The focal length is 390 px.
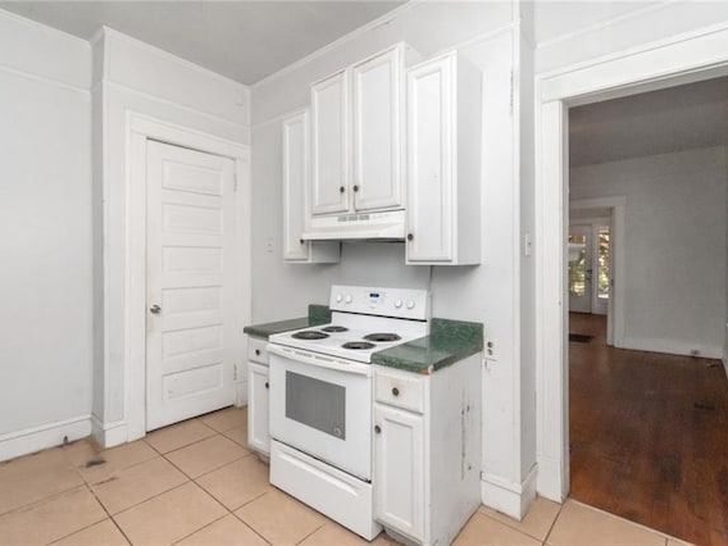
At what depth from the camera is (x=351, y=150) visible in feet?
7.15

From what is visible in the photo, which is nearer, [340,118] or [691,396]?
[340,118]

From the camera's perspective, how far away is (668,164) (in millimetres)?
5565

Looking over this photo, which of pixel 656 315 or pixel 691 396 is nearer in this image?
pixel 691 396

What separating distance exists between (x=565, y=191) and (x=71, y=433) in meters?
3.52

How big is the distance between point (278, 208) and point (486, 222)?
5.79 feet

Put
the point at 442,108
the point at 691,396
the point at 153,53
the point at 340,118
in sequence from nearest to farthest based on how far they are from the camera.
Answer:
the point at 442,108 < the point at 340,118 < the point at 153,53 < the point at 691,396

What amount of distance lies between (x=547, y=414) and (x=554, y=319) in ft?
1.68

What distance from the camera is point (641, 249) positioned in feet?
18.9

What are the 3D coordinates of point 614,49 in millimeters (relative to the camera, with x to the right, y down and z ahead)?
(1185, -1061, 1903)

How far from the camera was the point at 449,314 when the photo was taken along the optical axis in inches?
85.7

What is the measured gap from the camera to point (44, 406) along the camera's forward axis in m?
2.51

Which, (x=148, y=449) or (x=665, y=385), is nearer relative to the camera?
(x=148, y=449)

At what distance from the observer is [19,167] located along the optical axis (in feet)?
7.81

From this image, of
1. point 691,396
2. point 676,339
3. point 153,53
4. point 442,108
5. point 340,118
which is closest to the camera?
point 442,108

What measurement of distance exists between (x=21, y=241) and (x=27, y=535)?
169 cm

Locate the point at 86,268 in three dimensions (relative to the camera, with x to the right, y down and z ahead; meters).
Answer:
(-1.98, -0.03, 2.68)

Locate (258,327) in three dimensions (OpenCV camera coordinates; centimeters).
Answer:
(-69, 35, 248)

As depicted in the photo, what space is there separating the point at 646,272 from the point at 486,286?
16.4 ft

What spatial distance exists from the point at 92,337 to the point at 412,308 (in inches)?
90.0

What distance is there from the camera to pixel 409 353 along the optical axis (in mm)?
1793

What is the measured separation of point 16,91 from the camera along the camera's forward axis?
7.74ft

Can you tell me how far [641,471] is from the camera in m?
2.41
